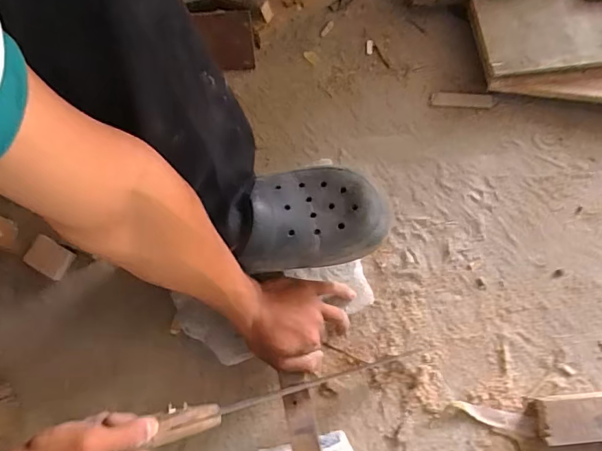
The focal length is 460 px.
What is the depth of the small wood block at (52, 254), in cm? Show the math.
Endpoints: (30, 246), (67, 270)
Physical size ≈ 6.0 cm
Apparent size = √((67 − 30)² + (270 − 246)²) = 44 px
Depth = focal length × physical size / apparent size = 460 × 6.0 / 44 = 62.7 cm
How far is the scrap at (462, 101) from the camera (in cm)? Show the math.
Endpoints: (429, 98), (494, 101)
Physical size ≈ 9.9 cm
Apparent size = √((494 − 429)² + (101 − 98)²) = 65 px
Depth = focal length × physical size / apparent size = 460 × 9.9 / 65 = 70.1 cm
